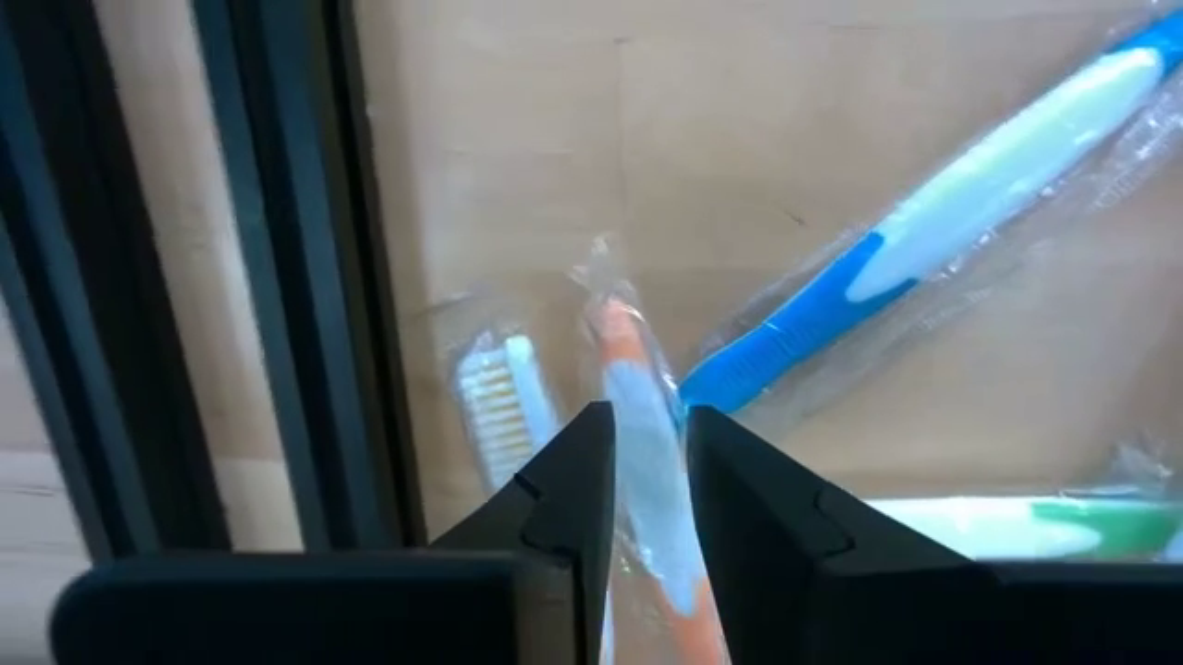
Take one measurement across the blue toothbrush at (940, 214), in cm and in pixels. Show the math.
True size ≈ 1.4 cm
Edges: (921, 189), (965, 248)
Size in the image = sqrt((965 - 921)^2 + (248 - 189)^2) = 74 px
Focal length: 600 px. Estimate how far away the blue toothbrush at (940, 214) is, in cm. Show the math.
Depth = focal length * true size / size in the image = 600 * 1.4 / 74 = 11.4 cm
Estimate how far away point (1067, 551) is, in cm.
12.4
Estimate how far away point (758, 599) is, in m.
0.069
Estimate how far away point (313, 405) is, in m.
0.128
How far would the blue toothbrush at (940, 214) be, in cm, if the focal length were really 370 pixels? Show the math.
Depth = focal length * true size / size in the image = 370 * 1.4 / 74 = 7.0 cm
